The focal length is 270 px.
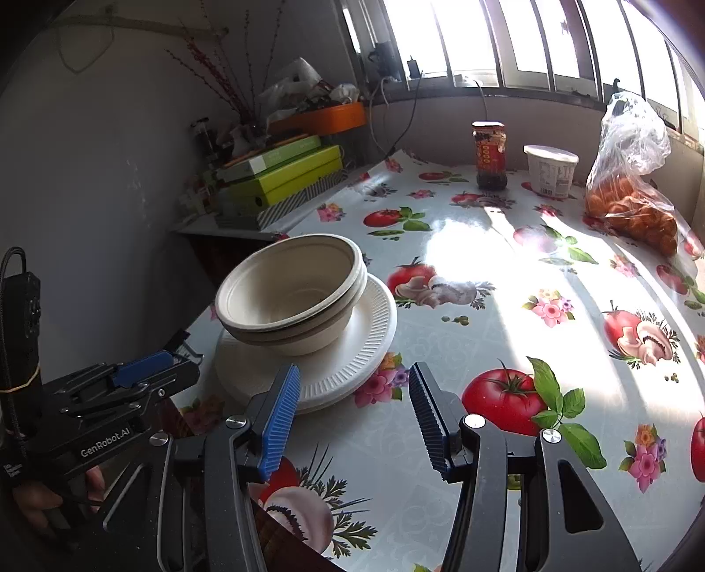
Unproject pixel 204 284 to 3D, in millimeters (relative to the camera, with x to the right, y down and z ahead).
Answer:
(-653, -68, 1071)

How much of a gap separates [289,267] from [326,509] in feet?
0.721

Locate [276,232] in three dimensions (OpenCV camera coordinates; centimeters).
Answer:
(-15.2, -13.5, 51.8)

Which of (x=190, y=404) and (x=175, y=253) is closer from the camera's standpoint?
(x=190, y=404)

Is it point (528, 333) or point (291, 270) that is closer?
point (528, 333)

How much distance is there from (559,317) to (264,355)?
282 mm

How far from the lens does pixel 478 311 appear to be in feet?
0.775

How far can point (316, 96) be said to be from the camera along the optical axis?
0.633 metres

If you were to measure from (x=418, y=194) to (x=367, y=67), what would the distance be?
0.534 meters

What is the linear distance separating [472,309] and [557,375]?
104 mm

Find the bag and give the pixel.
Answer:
[635, 194]

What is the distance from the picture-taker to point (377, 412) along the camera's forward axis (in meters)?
0.187

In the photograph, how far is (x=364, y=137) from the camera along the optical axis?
744 millimetres

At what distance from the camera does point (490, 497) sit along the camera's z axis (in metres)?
0.044

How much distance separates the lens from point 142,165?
713 millimetres

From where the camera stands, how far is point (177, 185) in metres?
0.858

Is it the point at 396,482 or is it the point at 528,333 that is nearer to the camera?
the point at 396,482

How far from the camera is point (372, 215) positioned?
0.455 meters
